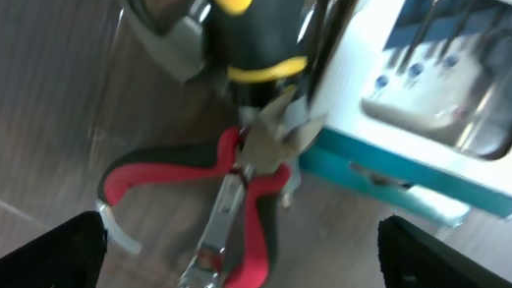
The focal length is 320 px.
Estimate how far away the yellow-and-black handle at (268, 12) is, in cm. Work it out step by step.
Physical span ≈ 2.4 cm
Edge pixels: (211, 12), (301, 12)
Apparent span = 301 - 211 = 90 px
Distance from the camera = focal length * physical span / apparent span = 320 * 2.4 / 90 = 8.5 cm
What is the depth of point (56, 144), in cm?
15.6
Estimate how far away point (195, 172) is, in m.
0.123
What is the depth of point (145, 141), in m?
0.147
